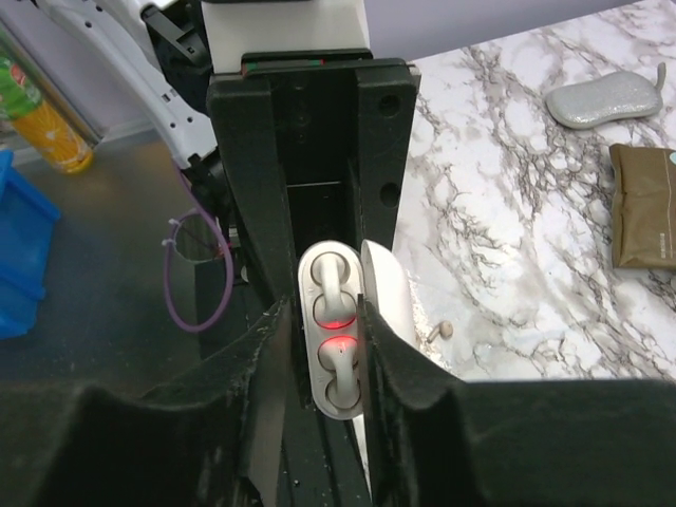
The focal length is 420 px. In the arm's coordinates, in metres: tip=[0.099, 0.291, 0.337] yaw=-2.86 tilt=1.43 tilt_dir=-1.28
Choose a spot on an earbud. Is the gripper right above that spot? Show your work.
Earbud: at (336, 351)
Where the gripper would land: (323, 310)
Gap right in the image ≈ 0.003 m
Gap up in the image ≈ -0.012 m
Image right, in the arm's axes = (cos(yaw), sin(yaw)) = (cos(-2.86), sin(-2.86)) = (-0.961, -0.278)
Image up, in the arm's axes = (-sin(yaw), cos(yaw)) = (0.278, -0.961)
Move = gap right × image right + gap up × image up = 0.003 × (-0.961, -0.278) + (-0.012) × (0.278, -0.961) = (-0.006, 0.011) m
New position = tip + move = (0.099, 0.291) + (-0.006, 0.011) = (0.093, 0.302) m
Distance to move = √((-0.006)² + 0.011²) = 0.013 m
Lined up (within 0.02 m)? 0.013 < 0.02, so yes
